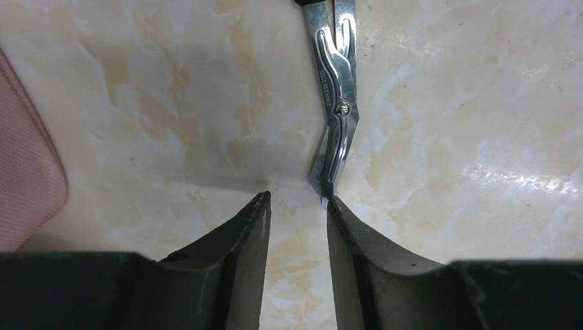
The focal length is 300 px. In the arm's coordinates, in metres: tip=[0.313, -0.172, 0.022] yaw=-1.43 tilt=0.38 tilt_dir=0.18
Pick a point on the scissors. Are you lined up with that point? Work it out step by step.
Scissors: at (335, 53)
Where the gripper would land: (296, 193)
Offset right in the picture ≈ 0.016 m
Offset up in the picture ≈ 0.070 m
Picture right, in the arm's axes = (cos(yaw), sin(yaw)) = (cos(-1.43), sin(-1.43)) = (0.140, -0.990)
Picture up, in the arm's axes = (-sin(yaw), cos(yaw)) = (0.990, 0.140)
Move = offset right * picture right + offset up * picture up = 0.016 * (0.140, -0.990) + 0.070 * (0.990, 0.140) = (0.072, -0.006) m
Target = tip + move = (0.313, -0.172) + (0.072, -0.006) = (0.385, -0.178) m
Distance to move = sqrt(0.072^2 + (-0.006)^2) = 0.072 m
Lined up (within 0.02 m)? 0.072 >= 0.02, so no
